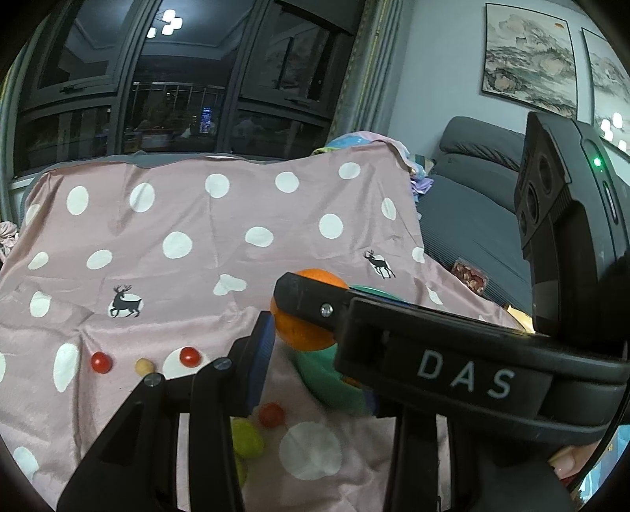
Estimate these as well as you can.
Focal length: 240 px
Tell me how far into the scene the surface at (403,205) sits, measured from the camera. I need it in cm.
70.5 cm, roughly.
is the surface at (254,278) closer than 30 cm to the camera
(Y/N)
N
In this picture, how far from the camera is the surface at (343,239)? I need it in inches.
Around 25.2 in.
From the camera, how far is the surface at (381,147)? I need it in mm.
It's roughly 704 mm from the lens.
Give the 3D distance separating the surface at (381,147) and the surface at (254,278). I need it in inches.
I get 22.7 in.
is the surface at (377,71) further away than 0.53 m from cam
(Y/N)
Y
